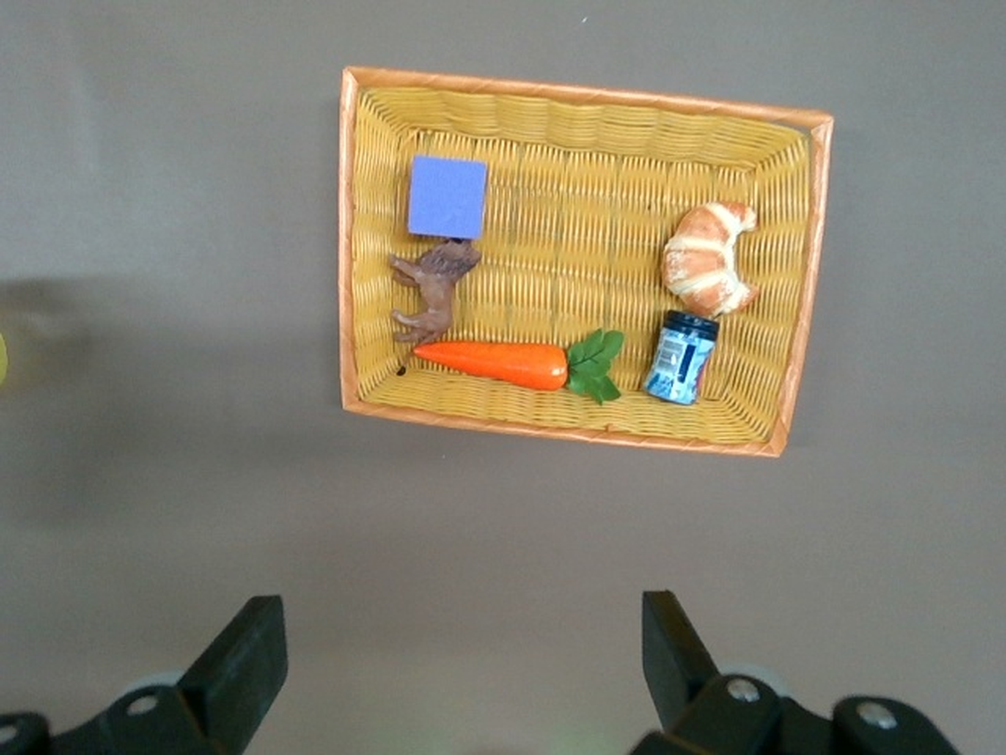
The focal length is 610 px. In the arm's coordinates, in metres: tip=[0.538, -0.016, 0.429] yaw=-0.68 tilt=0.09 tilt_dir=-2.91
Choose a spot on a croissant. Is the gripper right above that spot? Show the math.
Croissant: pixel (700, 274)
Going straight down, the gripper lands at: (515, 363)
Gap right in the picture ~ 0.159 m
Gap up in the picture ~ 0.078 m
Picture right, in the arm's axes = (cos(yaw), sin(yaw)) = (cos(-0.68), sin(-0.68)) = (0.778, -0.629)
Picture up, in the arm's axes = (-sin(yaw), cos(yaw)) = (0.629, 0.778)
Move = gap right * picture right + gap up * picture up = 0.159 * (0.778, -0.629) + 0.078 * (0.629, 0.778) = (0.173, -0.039) m
New position = tip + move = (0.538, -0.016) + (0.173, -0.039) = (0.711, -0.055) m
Length of the move = sqrt(0.173**2 + (-0.039)**2) = 0.177 m
Lined up (within 0.02 m)? 0.177 >= 0.02, so no
